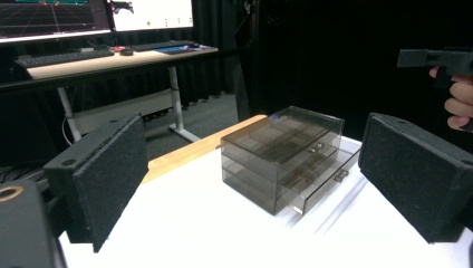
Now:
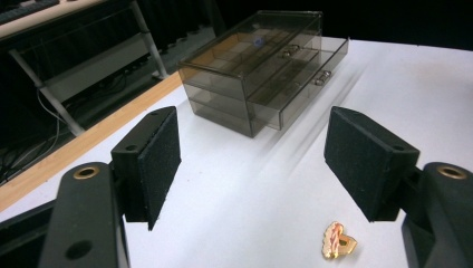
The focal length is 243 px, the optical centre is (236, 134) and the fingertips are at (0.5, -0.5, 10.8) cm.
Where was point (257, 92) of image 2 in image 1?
[285, 176]
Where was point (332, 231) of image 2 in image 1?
out of view
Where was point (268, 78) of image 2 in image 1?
[296, 167]
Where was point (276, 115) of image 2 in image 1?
[297, 199]
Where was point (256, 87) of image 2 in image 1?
[286, 173]
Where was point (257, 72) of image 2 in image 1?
[290, 161]
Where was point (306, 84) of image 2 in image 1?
[328, 179]
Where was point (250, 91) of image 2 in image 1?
[281, 175]
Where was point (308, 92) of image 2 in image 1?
[328, 185]
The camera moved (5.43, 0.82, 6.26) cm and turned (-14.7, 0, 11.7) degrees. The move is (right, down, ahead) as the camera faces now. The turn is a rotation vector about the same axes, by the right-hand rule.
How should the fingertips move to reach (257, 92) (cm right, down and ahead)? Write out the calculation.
Same point in image 1: (285, 176)
Lens distortion: small
Without the rotation = (285, 176) rotated by (14.7, 0, -11.7) degrees = (286, 103)
Parallax in x = 286 − 257 = 29 px
Pixels from centre = 286 − 236 = 50 px
Depth = (focal length × move right − pixels from centre × move ahead) / parallax = (243 × 5.43 − 50 × 6.26) / 29 = (1319.49 − 313) / 29 = 1006.49 / 29 = 34.7 cm
Right of the camera = (x − centre x) × depth / focal length = (257 − 236) × 34.7 / 243 = 3.0 cm
Down from the camera = (y − centre y) × depth / focal length = (92 − 134) × 34.7 / 243 = -6.0 cm
From the fingertips = (right, down, depth) − fingertips = (3.0, -6.0, 34.7) − (0.5, -0.5, 10.8) = (2.5, -5.5, 23.9) cm
Between the fingers? no
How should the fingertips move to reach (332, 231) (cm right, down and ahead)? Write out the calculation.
Same point in image 1: out of view, so can't triangulate
Depth by eye ≈ 24.2 cm
Right of the camera ≈ 9.7 cm
Down from the camera ≈ 9.8 cm
From the fingertips = (right, down, depth) − fingertips = (9.7, 9.8, 24.2) − (0.5, -0.5, 10.8) = (9.2, 10.3, 13.4) cm
Between the fingers? no
